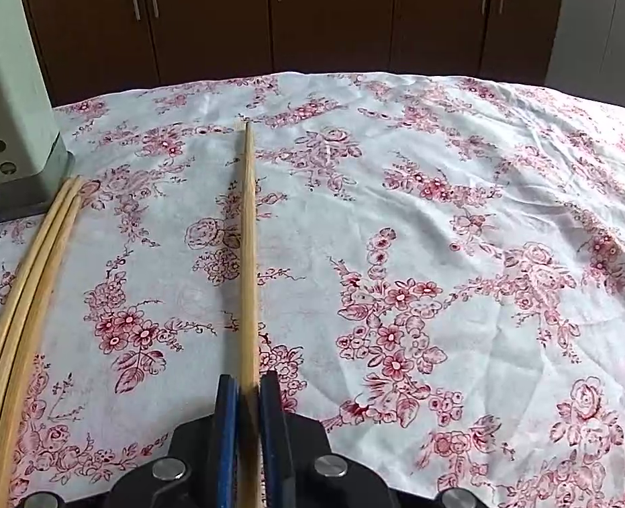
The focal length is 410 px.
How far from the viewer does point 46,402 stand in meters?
0.116

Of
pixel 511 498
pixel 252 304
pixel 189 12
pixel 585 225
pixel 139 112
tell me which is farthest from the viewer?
pixel 189 12

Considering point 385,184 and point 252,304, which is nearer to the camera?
point 252,304

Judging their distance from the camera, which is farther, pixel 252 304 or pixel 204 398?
pixel 252 304

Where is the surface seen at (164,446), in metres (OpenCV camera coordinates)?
(-0.045, 0.059, 0.112)

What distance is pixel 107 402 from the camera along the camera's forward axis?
4.73 inches

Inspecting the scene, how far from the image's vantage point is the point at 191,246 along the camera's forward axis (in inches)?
6.89

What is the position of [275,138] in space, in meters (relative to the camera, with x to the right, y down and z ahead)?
(-0.021, -0.070, 0.243)

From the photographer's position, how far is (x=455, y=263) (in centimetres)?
17.6

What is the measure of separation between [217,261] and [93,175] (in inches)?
4.22

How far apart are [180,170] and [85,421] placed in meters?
0.144

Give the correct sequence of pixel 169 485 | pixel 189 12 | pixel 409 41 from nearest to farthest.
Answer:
pixel 169 485 → pixel 189 12 → pixel 409 41

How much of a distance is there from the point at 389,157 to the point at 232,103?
0.118 meters

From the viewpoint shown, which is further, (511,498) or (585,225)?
(585,225)

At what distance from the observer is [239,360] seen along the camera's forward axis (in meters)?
0.136

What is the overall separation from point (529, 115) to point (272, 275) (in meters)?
0.281

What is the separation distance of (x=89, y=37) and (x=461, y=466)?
1.415 m

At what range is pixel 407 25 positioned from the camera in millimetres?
1266

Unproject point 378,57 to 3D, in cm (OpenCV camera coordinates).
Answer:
(25.1, -69.1, 134.0)

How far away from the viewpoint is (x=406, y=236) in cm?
18.7

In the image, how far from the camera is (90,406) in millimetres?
118

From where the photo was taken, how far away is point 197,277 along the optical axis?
0.533 ft

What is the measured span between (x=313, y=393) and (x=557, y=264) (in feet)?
0.460
